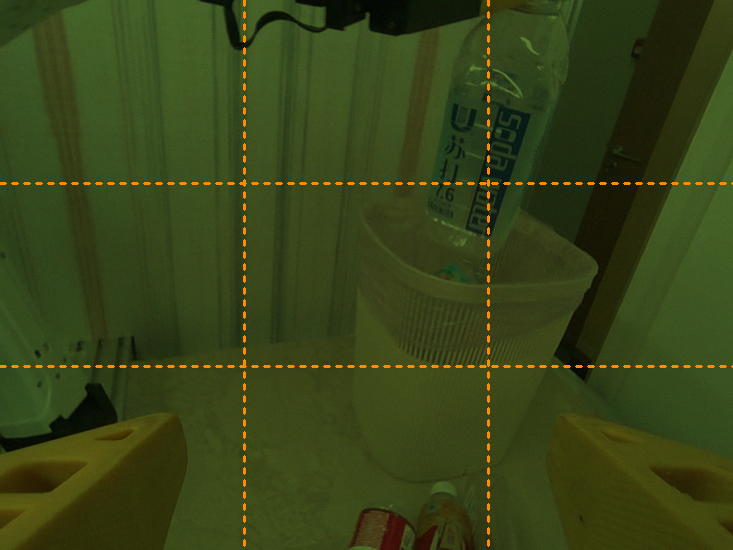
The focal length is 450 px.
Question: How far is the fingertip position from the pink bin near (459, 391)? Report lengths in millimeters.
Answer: It measures 431 millimetres.

